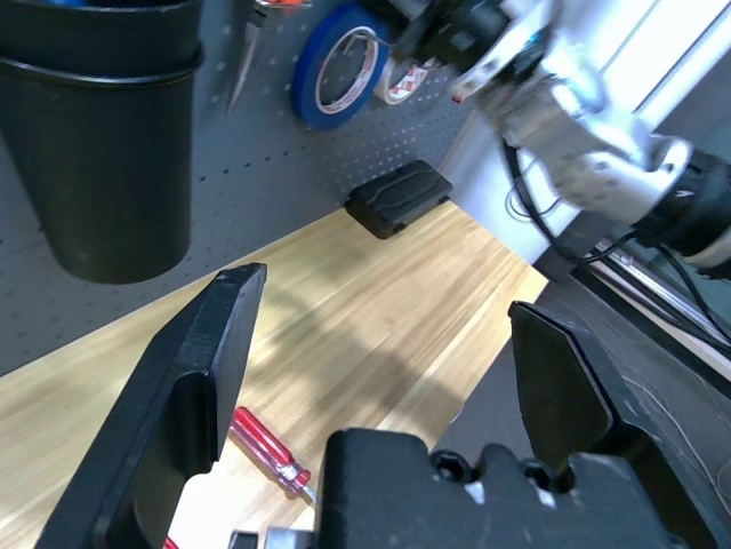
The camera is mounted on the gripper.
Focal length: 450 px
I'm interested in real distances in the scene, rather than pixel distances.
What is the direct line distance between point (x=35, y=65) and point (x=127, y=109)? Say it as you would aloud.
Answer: one inch
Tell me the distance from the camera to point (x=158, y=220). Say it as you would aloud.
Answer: eight inches
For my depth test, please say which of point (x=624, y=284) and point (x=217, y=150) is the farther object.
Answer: point (x=624, y=284)
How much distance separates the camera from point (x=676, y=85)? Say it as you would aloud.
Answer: thirty-one inches
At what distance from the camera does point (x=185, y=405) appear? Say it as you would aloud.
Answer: three inches
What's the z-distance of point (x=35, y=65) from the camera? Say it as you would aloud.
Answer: five inches
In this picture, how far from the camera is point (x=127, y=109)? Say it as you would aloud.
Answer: six inches
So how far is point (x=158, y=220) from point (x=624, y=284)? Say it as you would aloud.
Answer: seventy-eight inches
